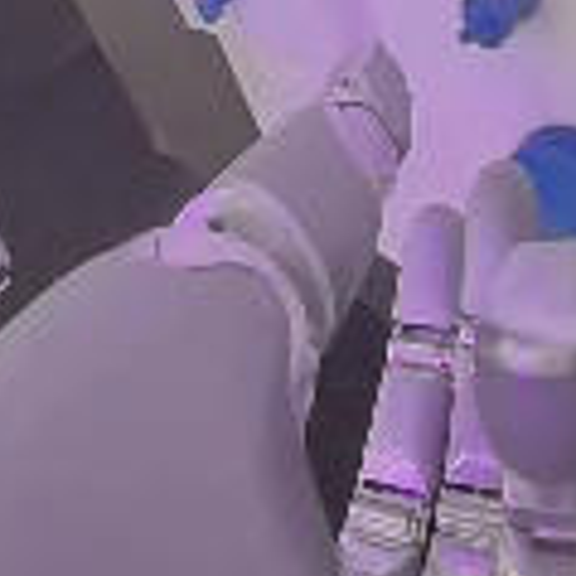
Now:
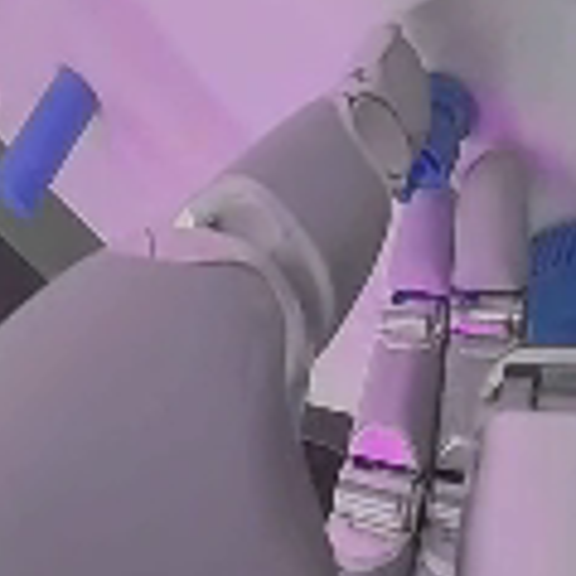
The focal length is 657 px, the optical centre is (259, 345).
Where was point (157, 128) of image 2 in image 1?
out of view
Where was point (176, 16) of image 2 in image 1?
out of view
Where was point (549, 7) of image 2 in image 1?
out of view
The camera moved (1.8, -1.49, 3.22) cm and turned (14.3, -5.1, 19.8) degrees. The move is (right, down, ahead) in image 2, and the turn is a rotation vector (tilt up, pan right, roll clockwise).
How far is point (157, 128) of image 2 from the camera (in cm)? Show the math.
Same point in image 1: out of view, so can't triangulate
Depth ≈ 20.4 cm
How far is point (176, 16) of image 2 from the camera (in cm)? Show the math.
Same point in image 1: out of view, so can't triangulate
Depth ≈ 15.6 cm
